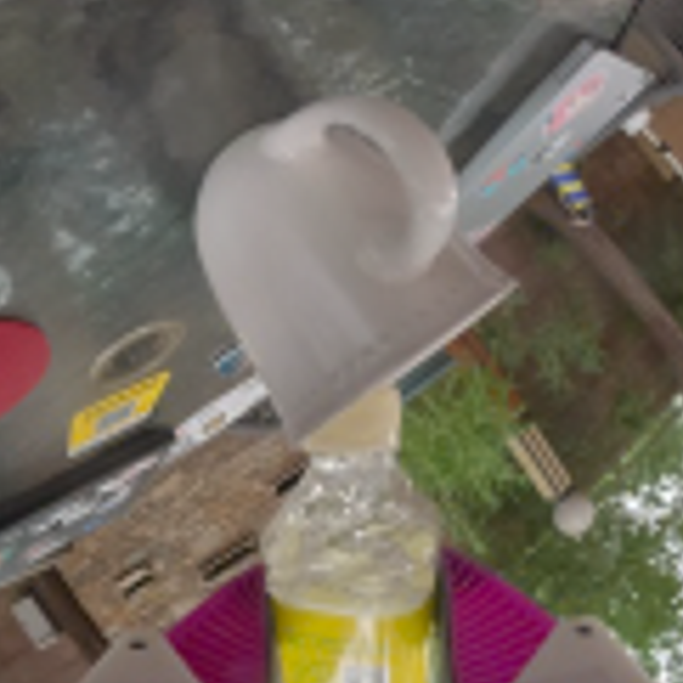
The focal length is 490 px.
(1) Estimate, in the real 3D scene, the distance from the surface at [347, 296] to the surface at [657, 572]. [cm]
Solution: 384.3 centimetres.
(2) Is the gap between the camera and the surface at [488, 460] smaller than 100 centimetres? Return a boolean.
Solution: True
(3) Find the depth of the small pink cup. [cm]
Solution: Not in frame.
